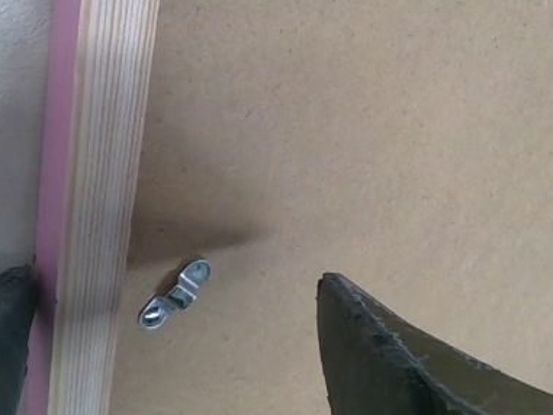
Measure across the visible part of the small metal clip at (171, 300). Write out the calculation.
Actual size ≈ 2.3 cm
Opposite edges: (143, 328), (209, 264)
Size in pixels = √((209 − 143)² + (328 − 264)²) = 92 px
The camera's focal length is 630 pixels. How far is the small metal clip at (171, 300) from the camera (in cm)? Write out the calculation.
Depth = focal length × actual size ÷ size in pixels = 630 × 2.3 ÷ 92 = 15.8 cm
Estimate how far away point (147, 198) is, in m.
0.148
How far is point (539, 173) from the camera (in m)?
0.216
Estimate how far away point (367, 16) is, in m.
0.157
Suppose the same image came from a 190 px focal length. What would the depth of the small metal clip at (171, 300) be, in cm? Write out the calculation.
Depth = focal length × actual size ÷ size in pixels = 190 × 2.3 ÷ 92 = 4.7 cm
